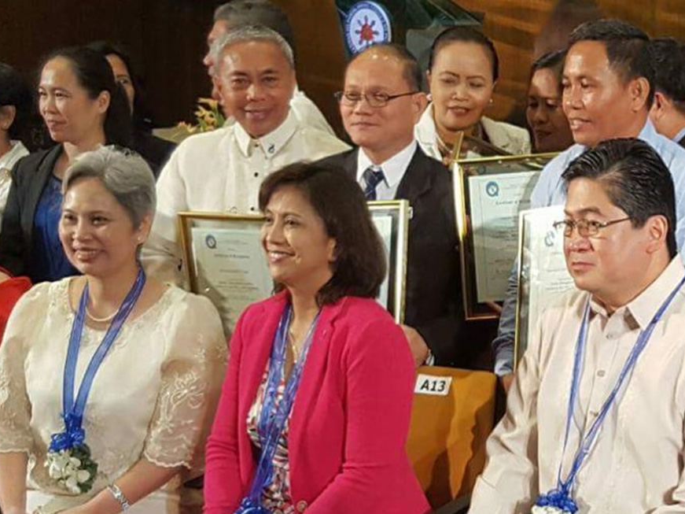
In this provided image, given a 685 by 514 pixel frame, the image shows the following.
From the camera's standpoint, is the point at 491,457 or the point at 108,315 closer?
the point at 491,457

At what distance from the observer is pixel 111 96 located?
389 centimetres

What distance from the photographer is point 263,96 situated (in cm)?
346

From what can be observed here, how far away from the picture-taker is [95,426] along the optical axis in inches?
120

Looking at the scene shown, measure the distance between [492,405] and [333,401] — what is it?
519 millimetres

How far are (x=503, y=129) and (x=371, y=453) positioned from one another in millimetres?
1480

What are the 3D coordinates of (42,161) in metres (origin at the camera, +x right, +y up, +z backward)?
(-0.91, 0.29, -3.90)

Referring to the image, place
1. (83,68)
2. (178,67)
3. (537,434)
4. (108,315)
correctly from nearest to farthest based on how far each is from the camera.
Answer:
(537,434) < (108,315) < (83,68) < (178,67)

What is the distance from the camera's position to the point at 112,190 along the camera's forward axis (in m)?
3.12

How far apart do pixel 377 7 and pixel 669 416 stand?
8.55 ft

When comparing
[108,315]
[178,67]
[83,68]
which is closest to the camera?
[108,315]

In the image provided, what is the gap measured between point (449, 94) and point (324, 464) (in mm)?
1318

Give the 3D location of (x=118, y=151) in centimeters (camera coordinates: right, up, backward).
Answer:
(-56, 26, -319)

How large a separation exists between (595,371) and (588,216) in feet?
1.00

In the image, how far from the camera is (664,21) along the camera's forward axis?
3634 mm

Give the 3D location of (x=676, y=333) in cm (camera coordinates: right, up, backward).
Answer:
(63, -14, -238)

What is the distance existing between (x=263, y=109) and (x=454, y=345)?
84cm

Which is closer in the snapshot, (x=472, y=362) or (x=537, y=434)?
(x=537, y=434)

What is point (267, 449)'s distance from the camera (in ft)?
8.93

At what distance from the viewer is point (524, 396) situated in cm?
262

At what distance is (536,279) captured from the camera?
9.66ft

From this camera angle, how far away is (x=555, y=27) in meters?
4.06
